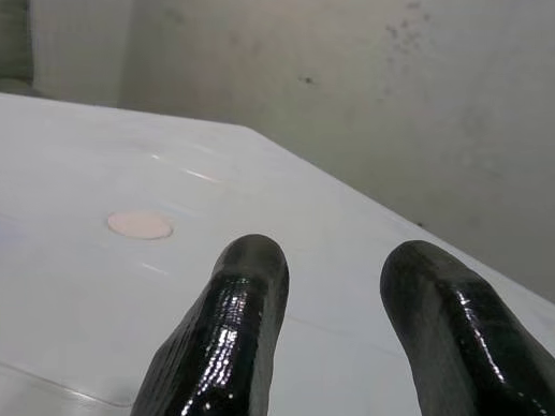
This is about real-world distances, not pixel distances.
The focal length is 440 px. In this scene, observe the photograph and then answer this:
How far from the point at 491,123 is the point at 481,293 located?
2.715ft

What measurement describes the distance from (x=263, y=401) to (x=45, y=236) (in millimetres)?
289

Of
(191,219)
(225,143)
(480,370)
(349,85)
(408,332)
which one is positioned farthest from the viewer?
(349,85)

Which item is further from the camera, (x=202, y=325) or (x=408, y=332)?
(x=408, y=332)

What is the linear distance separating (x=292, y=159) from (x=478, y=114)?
364 millimetres

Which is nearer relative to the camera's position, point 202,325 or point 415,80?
point 202,325

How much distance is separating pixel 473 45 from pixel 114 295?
2.610ft

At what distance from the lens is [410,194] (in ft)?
2.822

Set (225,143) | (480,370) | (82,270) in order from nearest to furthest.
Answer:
(480,370)
(82,270)
(225,143)

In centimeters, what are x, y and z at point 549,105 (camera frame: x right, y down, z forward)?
(50.0, -18.9, 77.6)

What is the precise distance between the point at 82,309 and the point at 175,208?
178mm

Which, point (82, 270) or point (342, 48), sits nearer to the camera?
point (82, 270)

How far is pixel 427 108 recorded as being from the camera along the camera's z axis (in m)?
0.840

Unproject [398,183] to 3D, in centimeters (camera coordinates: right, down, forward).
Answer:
(24.6, -4.9, 87.4)

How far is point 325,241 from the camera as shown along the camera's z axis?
44.5 cm

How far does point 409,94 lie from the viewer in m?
0.860

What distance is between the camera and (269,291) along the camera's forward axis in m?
0.075

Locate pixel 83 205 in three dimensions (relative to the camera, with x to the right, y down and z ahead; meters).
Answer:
(-0.159, -0.002, 0.370)

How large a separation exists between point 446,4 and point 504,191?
0.375 m

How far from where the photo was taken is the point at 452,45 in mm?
820

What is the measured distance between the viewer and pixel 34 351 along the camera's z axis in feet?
0.697

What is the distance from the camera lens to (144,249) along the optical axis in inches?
13.02

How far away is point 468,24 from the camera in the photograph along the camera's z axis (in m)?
0.808
